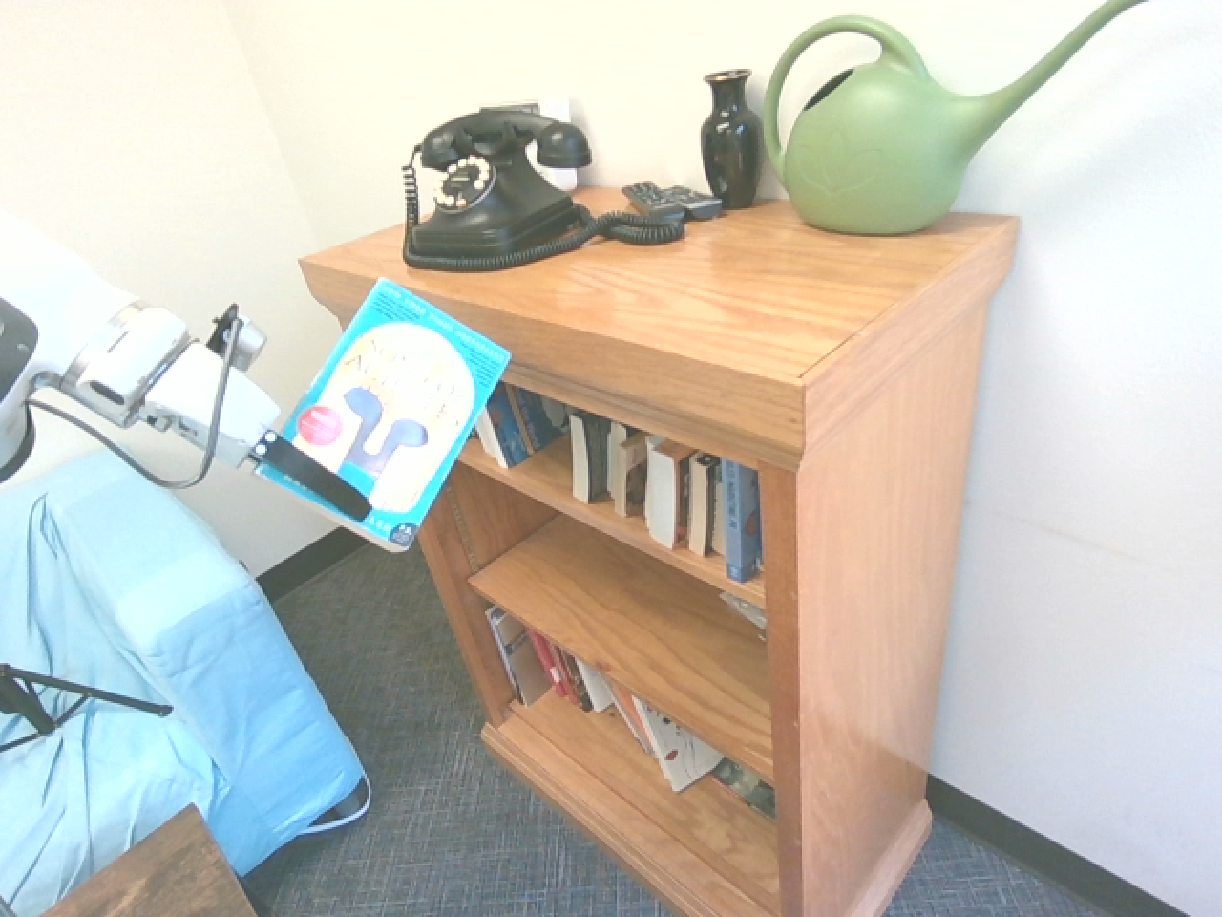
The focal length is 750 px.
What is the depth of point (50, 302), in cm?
50.4
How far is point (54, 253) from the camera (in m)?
0.514
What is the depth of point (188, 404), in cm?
49.0
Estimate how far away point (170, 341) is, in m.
0.498
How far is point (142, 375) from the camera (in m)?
0.488
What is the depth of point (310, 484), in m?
0.593
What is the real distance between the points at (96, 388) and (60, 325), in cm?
4.8
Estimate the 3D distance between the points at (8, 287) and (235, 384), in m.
0.155
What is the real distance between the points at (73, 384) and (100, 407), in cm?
2.2
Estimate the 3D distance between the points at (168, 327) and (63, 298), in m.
0.081
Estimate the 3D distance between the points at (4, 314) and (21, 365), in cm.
3.3
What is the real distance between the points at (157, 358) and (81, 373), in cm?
7.0
